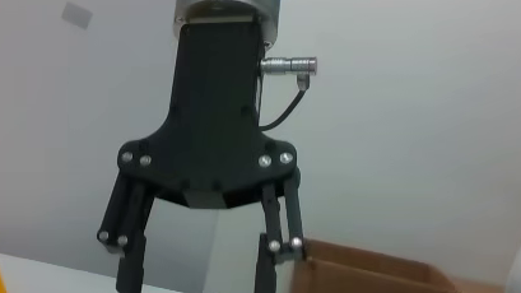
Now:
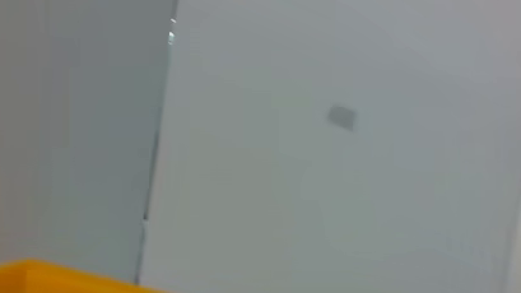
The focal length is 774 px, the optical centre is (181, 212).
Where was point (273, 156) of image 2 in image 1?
[7, 53]
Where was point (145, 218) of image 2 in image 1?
out of view
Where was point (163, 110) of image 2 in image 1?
out of view
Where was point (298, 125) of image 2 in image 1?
[32, 23]
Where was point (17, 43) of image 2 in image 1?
out of view
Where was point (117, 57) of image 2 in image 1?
out of view
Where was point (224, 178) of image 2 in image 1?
out of view
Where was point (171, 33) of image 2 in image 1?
out of view
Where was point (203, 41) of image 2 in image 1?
out of view
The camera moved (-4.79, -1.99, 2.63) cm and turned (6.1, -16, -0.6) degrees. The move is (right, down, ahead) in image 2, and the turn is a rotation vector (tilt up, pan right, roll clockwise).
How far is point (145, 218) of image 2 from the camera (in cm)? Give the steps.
Match in image 1: out of view, so can't triangulate
Depth ≈ 90.7 cm
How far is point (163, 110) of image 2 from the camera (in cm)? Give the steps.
Match in image 1: out of view, so can't triangulate
Depth ≈ 89.0 cm
